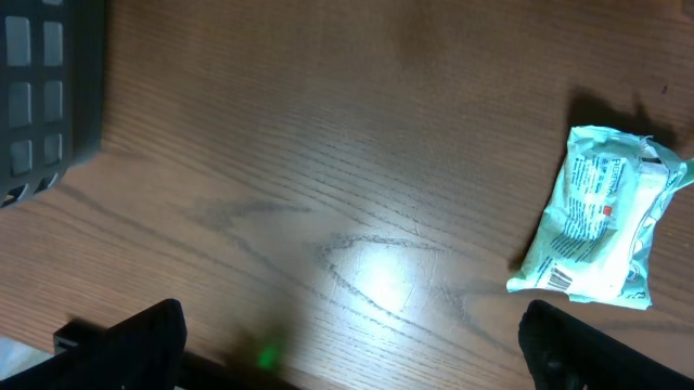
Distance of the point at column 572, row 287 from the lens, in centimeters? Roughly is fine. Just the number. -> 23
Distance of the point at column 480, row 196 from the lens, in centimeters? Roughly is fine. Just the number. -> 25
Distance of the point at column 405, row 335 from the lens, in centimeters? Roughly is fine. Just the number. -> 30
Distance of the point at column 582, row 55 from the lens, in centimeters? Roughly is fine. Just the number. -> 22
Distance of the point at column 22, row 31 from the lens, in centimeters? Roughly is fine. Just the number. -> 20
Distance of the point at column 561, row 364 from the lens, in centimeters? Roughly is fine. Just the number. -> 8
